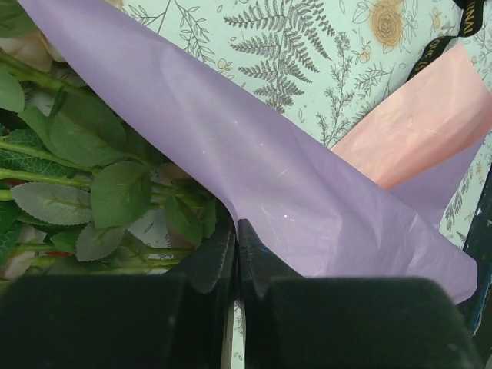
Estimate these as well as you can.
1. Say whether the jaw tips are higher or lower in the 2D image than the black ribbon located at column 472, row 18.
In the 2D image, the jaw tips appear lower than the black ribbon located at column 472, row 18.
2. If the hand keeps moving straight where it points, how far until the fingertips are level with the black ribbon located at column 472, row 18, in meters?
I'd say 0.270 meters.
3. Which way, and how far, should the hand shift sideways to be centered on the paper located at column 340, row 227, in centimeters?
6.2 centimeters to the right, approximately.
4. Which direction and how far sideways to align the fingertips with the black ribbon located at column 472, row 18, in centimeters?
Probably 25.3 centimeters to the right.
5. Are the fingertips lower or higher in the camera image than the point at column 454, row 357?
In the camera image, the fingertips appear higher than the point at column 454, row 357.
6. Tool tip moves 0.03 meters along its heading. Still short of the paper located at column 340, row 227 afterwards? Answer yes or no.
No.
